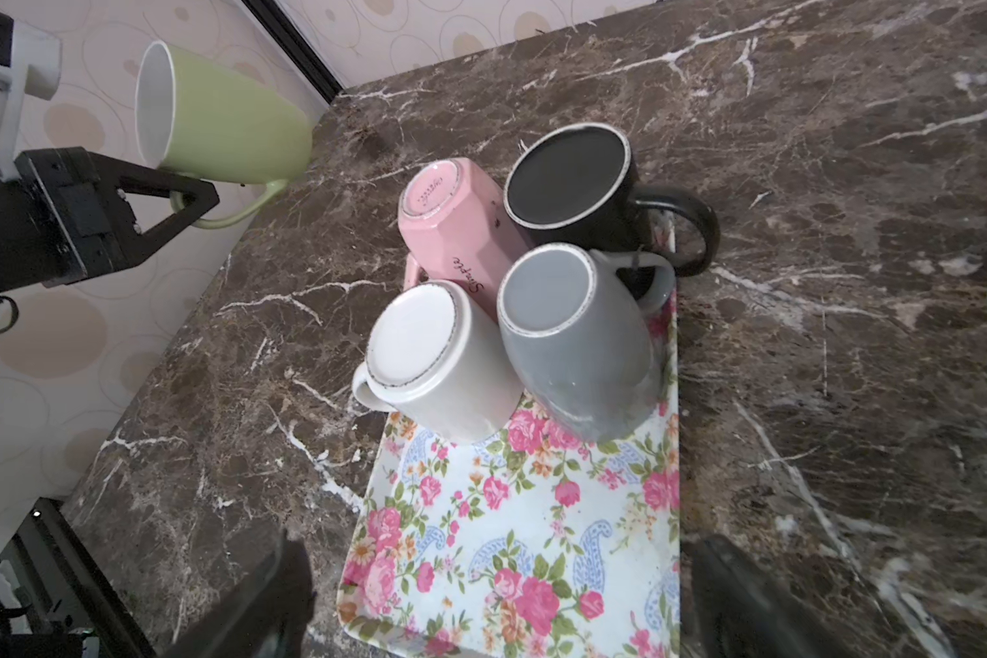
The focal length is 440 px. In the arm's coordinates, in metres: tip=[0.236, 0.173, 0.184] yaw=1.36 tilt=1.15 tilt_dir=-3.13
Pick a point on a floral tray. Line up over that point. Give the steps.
Floral tray: at (512, 579)
Spot straight below the gripper: (657, 610)
Offset right in the image ~ -0.079 m
Offset up in the image ~ 0.017 m
Image right, in the arm's axes = (cos(yaw), sin(yaw)) = (cos(1.36), sin(1.36)) = (0.209, 0.978)
Image up, in the arm's axes = (-sin(yaw), cos(yaw)) = (-0.978, 0.209)
Move = offset right * image right + offset up * image up = -0.079 * (0.209, 0.978) + 0.017 * (-0.978, 0.209) = (-0.033, -0.074) m
Target = tip + move = (0.236, 0.173) + (-0.033, -0.074) = (0.203, 0.099) m
Distance to move = sqrt((-0.033)**2 + (-0.074)**2) = 0.081 m
Already lined up (within 0.02 m)? 0.081 >= 0.02, so no
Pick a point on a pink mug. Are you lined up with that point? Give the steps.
Pink mug: at (459, 231)
Spot straight below the gripper: (657, 610)
Offset right in the image ~ -0.063 m
Offset up in the image ~ 0.187 m
Image right, in the arm's axes = (cos(yaw), sin(yaw)) = (cos(1.36), sin(1.36)) = (0.209, 0.978)
Image up, in the arm's axes = (-sin(yaw), cos(yaw)) = (-0.978, 0.209)
Move = offset right * image right + offset up * image up = -0.063 * (0.209, 0.978) + 0.187 * (-0.978, 0.209) = (-0.196, -0.023) m
Target = tip + move = (0.236, 0.173) + (-0.196, -0.023) = (0.040, 0.150) m
Distance to move = sqrt((-0.196)**2 + (-0.023)**2) = 0.197 m
Lined up (within 0.02 m)? 0.197 >= 0.02, so no
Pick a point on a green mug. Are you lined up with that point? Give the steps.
Green mug: at (215, 125)
Spot straight below the gripper: (657, 610)
Offset right in the image ~ -0.203 m
Offset up in the image ~ 0.260 m
Image right, in the arm's axes = (cos(yaw), sin(yaw)) = (cos(1.36), sin(1.36)) = (0.209, 0.978)
Image up, in the arm's axes = (-sin(yaw), cos(yaw)) = (-0.978, 0.209)
Move = offset right * image right + offset up * image up = -0.203 * (0.209, 0.978) + 0.260 * (-0.978, 0.209) = (-0.297, -0.144) m
Target = tip + move = (0.236, 0.173) + (-0.297, -0.144) = (-0.061, 0.029) m
Distance to move = sqrt((-0.297)**2 + (-0.144)**2) = 0.330 m
Lined up (within 0.02 m)? 0.330 >= 0.02, so no
